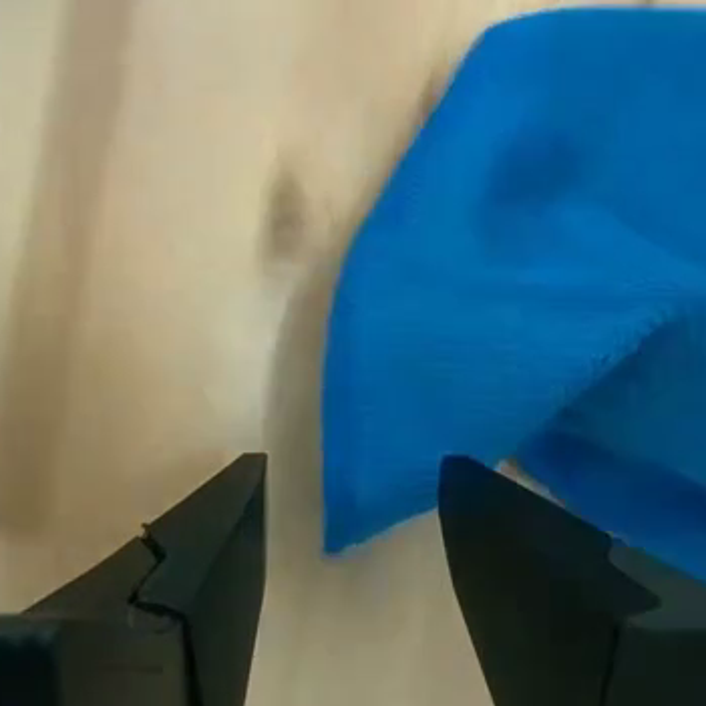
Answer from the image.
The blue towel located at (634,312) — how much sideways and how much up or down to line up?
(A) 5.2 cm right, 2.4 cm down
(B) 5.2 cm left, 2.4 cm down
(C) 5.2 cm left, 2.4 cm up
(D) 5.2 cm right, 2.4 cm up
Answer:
D
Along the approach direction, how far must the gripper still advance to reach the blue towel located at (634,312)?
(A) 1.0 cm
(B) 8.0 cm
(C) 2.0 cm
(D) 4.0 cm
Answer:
C
